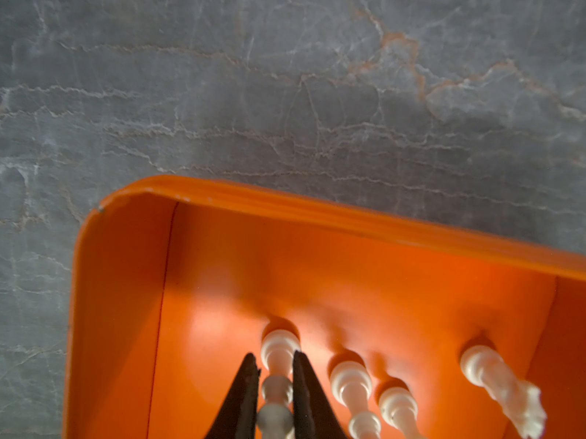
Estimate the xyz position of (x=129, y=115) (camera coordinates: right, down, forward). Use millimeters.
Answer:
(-75, -44, 108)

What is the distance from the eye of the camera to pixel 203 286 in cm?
11.6

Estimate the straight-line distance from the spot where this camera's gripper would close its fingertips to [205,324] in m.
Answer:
0.045

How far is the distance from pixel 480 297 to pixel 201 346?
13.7cm

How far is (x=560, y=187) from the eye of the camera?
0.395ft

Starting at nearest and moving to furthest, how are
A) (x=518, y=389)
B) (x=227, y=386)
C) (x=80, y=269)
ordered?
(x=80, y=269), (x=518, y=389), (x=227, y=386)

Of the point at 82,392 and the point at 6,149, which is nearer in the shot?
the point at 82,392

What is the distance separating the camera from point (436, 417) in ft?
0.428

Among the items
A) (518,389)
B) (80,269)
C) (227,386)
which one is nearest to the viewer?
(80,269)

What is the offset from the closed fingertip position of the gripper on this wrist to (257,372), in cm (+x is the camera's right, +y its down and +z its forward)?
(-0.5, -0.3, -1.1)

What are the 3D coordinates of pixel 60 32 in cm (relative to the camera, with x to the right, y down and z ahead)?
(-10.1, -7.6, 10.2)

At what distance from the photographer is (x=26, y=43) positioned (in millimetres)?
102

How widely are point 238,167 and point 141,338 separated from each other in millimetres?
81

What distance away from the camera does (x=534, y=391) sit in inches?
3.93

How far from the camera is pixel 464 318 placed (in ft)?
0.403

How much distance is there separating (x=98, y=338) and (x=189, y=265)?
1.93 inches

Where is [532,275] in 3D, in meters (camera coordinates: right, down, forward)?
(0.110, 0.024, 0.121)

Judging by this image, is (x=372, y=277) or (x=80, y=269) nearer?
(x=80, y=269)

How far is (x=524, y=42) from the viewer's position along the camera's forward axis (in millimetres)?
111

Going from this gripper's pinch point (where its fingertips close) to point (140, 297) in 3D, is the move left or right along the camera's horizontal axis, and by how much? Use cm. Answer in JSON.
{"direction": "left", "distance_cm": 5.3}

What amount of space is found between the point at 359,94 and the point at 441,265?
82mm

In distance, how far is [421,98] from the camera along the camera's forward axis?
0.369 ft

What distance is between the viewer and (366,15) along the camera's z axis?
107mm

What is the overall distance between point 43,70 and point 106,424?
140 mm

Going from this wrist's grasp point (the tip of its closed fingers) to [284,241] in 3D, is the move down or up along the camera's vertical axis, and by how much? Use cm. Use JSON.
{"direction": "up", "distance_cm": 4.3}

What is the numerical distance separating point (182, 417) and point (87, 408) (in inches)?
2.96
